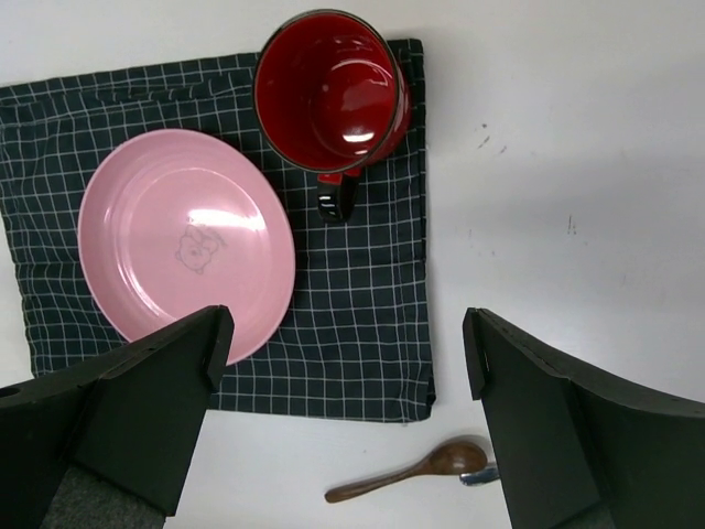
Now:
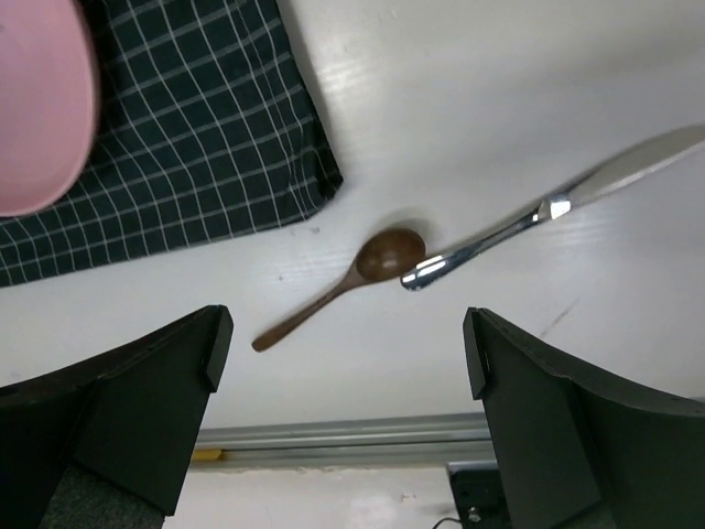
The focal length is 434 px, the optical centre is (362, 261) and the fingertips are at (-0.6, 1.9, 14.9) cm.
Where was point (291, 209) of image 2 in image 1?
[396, 413]
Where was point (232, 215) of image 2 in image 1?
[350, 404]
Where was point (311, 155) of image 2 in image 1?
[424, 387]
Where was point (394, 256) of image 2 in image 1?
[462, 461]
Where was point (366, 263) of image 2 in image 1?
[438, 460]
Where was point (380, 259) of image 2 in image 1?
[450, 460]
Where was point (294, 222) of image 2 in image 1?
[395, 421]
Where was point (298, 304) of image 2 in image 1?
[376, 475]
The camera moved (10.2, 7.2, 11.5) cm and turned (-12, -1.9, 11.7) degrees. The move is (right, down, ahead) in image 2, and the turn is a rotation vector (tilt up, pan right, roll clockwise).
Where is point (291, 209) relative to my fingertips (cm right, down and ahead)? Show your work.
In image 1: (396, 413)
Lens distortion: small
Corrected for the turn = (396, 413) rotated by (12, 1.9, -11.7) degrees = (428, 307)
Parallax in x = 428 - 291 = 137 px
Pixels from centre = 428 - 362 = 66 px
Depth = (focal length * move right - pixels from centre * move ahead) / parallax = (434 * 10.2 - 66 * 11.5) / 137 = (4426.8 - 759) / 137 = 3667.8 / 137 = 26.8 cm
Right of the camera = (x - centre x) * depth / focal length = (291 - 362) * 26.8 / 434 = -4.4 cm
Down from the camera = (y - centre y) * depth / focal length = (209 - 261) * 26.8 / 434 = -3.2 cm
From the fingertips = (right, down, depth) - fingertips = (-4.4, -3.2, 26.8) - (-0.6, 1.9, 14.9) = (-3.8, -5.1, 11.9) cm
Between the fingers? no
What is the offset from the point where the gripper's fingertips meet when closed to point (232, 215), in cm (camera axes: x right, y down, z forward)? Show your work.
In image 1: (350, 404)
Lens distortion: small
Corrected for the turn = (350, 404) rotated by (12, 1.9, -11.7) degrees = (384, 307)
Parallax in x = 384 - 232 = 152 px
Pixels from centre = 384 - 362 = 22 px
Depth = (focal length * move right - pixels from centre * move ahead) / parallax = (434 * 10.2 - 22 * 11.5) / 152 = (4426.8 - 253) / 152 = 4173.8 / 152 = 27.5 cm
Right of the camera = (x - centre x) * depth / focal length = (232 - 362) * 27.5 / 434 = -8.2 cm
Down from the camera = (y - centre y) * depth / focal length = (215 - 261) * 27.5 / 434 = -2.9 cm
From the fingertips = (right, down, depth) - fingertips = (-8.2, -2.9, 27.5) - (-0.6, 1.9, 14.9) = (-7.6, -4.8, 12.6) cm
Between the fingers? no
